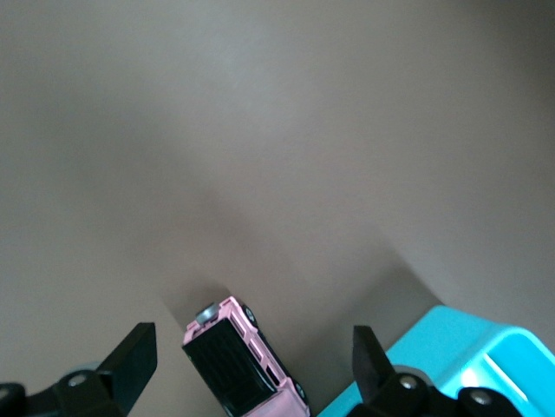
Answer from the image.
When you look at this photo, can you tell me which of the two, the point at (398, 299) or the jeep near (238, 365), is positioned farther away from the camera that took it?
The point at (398, 299).
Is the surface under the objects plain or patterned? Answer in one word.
Plain
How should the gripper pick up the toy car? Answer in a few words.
Grip it gently across its sides.
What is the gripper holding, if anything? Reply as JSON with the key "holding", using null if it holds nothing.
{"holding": null}
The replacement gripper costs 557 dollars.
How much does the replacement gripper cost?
The replacement gripper costs 557 dollars.
